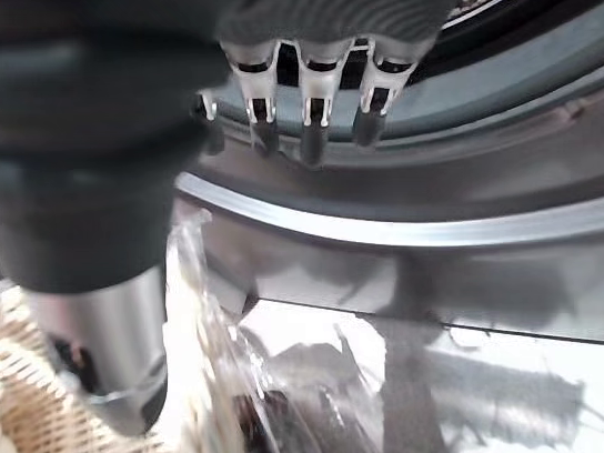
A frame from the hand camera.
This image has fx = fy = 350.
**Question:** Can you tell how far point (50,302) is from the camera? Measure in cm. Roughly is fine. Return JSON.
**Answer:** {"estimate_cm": 6}

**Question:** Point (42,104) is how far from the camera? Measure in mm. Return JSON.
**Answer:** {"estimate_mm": 43}

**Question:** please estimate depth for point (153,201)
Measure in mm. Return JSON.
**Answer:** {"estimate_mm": 59}

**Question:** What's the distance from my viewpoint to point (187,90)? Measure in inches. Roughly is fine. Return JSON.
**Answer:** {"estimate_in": 2}

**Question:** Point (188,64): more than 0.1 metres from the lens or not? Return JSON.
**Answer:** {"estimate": false}

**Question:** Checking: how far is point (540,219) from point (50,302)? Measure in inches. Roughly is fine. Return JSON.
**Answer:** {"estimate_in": 10}

